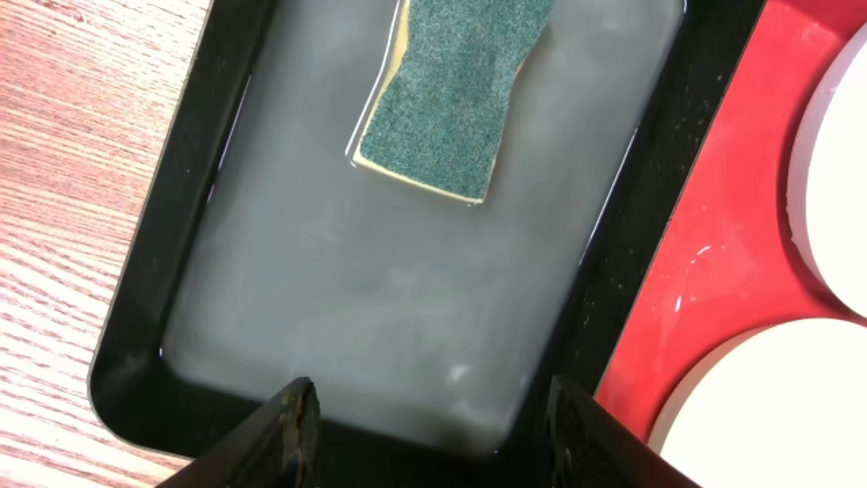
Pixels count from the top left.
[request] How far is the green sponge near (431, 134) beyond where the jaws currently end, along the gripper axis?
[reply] 3.9 in
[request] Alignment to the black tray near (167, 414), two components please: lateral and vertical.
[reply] 4.2 in left, then 2.6 in down
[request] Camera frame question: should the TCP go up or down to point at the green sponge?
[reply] up
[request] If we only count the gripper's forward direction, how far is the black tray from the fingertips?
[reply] 2.2 in
